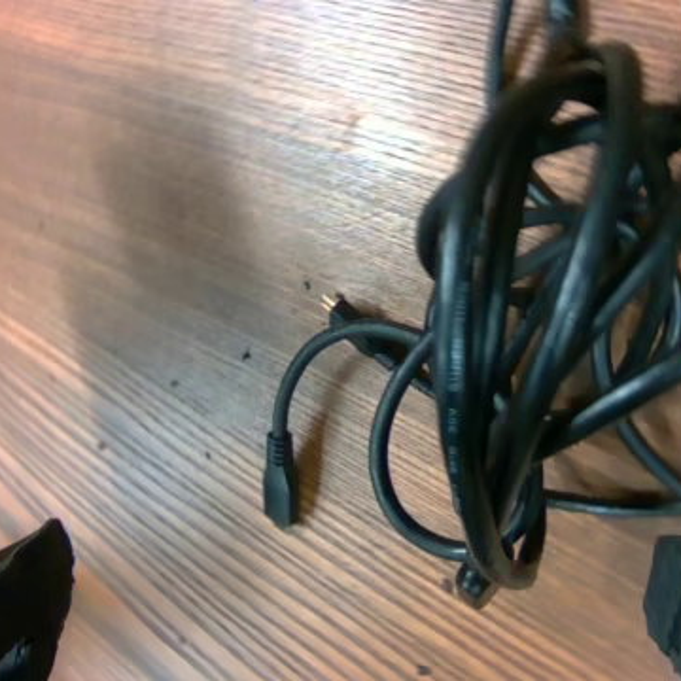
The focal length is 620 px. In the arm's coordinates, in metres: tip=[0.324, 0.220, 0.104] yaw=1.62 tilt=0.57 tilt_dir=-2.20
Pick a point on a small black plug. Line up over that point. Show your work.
Small black plug: at (280, 443)
Where the gripper would land: (529, 419)
Error right in the image ≈ -0.092 m
Error up in the image ≈ -0.018 m
Image right, in the arm's axes = (cos(yaw), sin(yaw)) = (cos(1.62), sin(1.62)) = (-0.049, 0.999)
Image up, in the arm's axes = (-sin(yaw), cos(yaw)) = (-0.999, -0.049)
Move = error right × image right + error up × image up = -0.092 × (-0.049, 0.999) + (-0.018) × (-0.999, -0.049) = (0.022, -0.091) m
Goal = tip + move = (0.324, 0.220) + (0.022, -0.091) = (0.346, 0.129) m
Distance to move = √(0.022² + (-0.091)²) = 0.094 m
Lined up already (within 0.02 m)? 0.094 ≥ 0.02, so no
